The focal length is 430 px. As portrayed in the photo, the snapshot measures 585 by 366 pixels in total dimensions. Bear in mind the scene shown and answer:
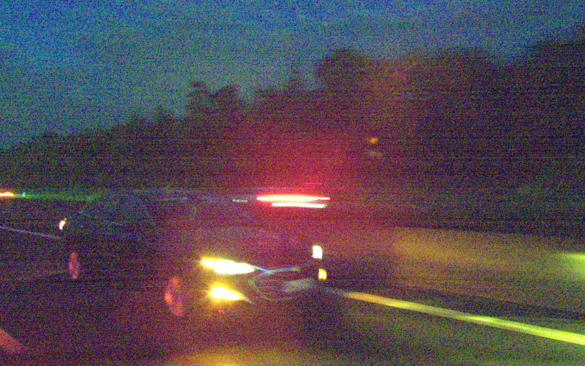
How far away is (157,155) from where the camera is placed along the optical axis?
2295 inches

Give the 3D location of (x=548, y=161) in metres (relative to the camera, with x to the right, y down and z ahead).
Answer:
(15.61, -1.27, 25.95)

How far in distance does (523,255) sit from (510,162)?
83.8 ft

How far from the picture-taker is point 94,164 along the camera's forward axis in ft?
238

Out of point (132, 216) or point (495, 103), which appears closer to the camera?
point (132, 216)

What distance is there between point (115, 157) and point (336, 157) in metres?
39.9

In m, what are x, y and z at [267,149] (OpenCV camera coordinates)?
(-2.45, -3.26, 42.97)

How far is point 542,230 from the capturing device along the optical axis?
576cm

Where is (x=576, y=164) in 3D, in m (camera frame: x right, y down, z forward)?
(16.49, -1.07, 24.62)

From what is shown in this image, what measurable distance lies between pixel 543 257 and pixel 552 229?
0.46 m

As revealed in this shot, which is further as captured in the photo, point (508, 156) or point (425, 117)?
point (425, 117)

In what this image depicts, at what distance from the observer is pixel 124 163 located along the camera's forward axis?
59896mm

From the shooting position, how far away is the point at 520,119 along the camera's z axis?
2831cm

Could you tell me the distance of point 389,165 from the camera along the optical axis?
32696mm

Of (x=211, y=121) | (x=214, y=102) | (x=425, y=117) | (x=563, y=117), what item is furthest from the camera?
(x=214, y=102)

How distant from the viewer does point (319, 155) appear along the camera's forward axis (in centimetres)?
3815

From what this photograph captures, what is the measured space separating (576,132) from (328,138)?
63.9ft

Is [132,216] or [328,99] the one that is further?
[328,99]

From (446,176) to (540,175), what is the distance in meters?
6.09

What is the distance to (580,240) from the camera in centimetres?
521

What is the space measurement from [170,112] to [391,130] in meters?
43.4

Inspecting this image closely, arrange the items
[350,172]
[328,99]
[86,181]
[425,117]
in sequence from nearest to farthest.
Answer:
[425,117] < [350,172] < [328,99] < [86,181]

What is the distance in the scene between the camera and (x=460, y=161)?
29.7m
